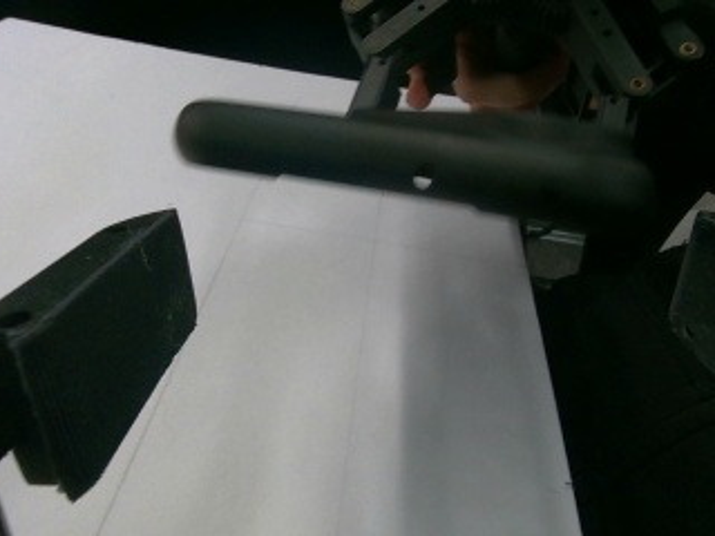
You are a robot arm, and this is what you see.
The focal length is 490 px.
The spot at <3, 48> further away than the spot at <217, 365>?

Yes.

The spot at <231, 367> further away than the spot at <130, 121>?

No.

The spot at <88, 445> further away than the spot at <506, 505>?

No.

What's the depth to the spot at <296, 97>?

About 0.476 meters.

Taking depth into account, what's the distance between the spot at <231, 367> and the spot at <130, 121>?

About 0.259 meters.

